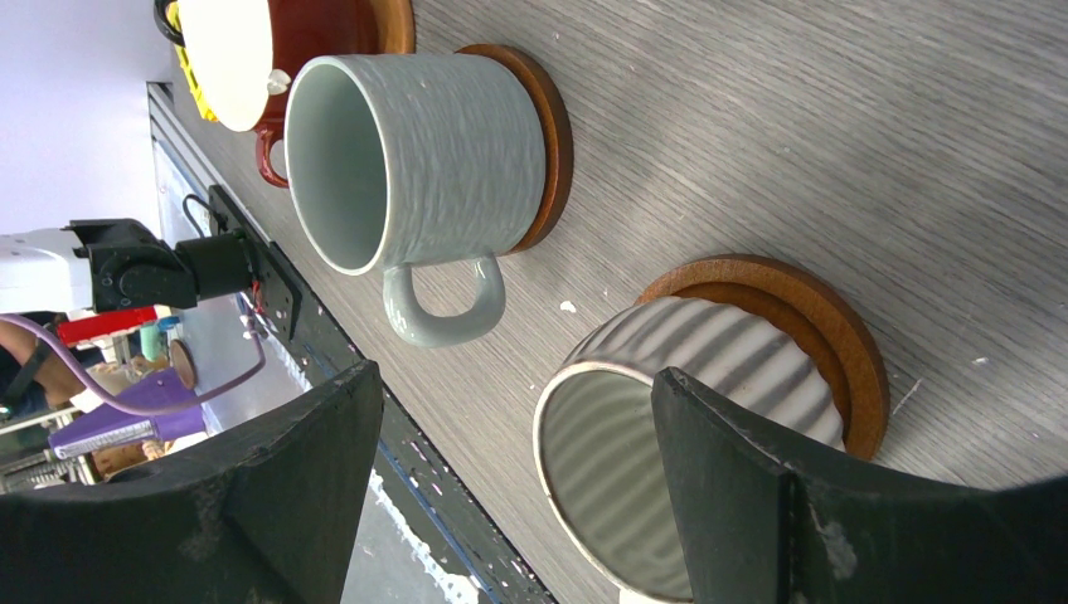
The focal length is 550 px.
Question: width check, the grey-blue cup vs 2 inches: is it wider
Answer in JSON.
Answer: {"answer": true}

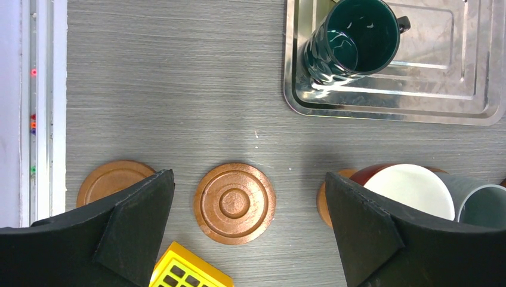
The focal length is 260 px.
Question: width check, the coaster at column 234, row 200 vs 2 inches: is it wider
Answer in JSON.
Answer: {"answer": true}

